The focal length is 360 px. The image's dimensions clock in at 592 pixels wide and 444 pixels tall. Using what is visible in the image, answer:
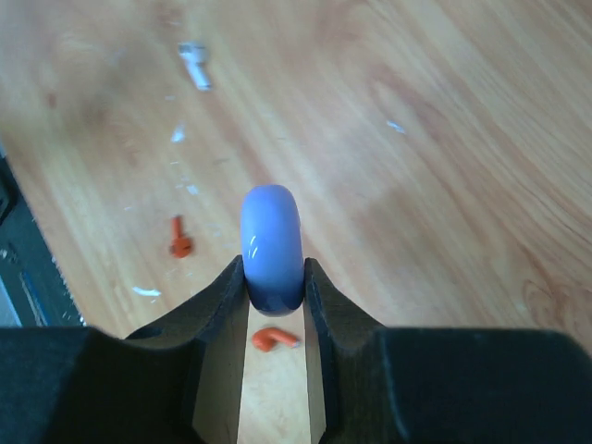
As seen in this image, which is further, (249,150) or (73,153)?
(73,153)

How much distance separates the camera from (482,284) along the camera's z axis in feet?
0.583

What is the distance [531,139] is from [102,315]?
370 mm

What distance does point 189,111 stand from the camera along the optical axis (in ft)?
0.848

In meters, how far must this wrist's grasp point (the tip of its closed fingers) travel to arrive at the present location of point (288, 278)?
0.032

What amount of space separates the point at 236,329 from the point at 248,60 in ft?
0.601

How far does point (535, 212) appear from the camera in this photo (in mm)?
163

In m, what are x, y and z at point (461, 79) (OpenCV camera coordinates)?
(0.080, -0.067, 0.171)

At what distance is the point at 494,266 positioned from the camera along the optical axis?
0.174 m

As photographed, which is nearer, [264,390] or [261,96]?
[261,96]

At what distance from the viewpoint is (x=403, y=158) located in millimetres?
189

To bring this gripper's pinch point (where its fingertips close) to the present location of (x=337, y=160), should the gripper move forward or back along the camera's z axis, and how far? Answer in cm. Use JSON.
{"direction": "forward", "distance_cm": 5.8}

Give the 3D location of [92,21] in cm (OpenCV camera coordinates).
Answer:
(-16.9, -16.7, 30.0)

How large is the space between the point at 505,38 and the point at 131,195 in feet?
0.914

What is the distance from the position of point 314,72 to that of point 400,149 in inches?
2.67

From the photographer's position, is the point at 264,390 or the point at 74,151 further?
the point at 74,151

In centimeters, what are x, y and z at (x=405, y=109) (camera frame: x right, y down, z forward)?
(5.8, -5.7, 18.5)

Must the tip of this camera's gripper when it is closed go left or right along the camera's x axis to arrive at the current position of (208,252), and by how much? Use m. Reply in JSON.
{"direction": "left", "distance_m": 0.056}

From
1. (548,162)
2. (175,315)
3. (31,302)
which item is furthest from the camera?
(31,302)

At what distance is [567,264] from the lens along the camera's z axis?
15.9 cm

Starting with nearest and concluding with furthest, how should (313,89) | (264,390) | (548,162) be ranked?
1. (548,162)
2. (313,89)
3. (264,390)

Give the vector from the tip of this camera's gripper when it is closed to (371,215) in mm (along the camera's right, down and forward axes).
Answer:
(50, -22, 52)

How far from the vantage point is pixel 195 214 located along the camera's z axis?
26.8cm

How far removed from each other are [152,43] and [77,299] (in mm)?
262

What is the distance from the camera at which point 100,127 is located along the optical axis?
12.29 inches

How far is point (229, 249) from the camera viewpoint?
0.256m

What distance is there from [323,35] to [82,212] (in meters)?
0.276
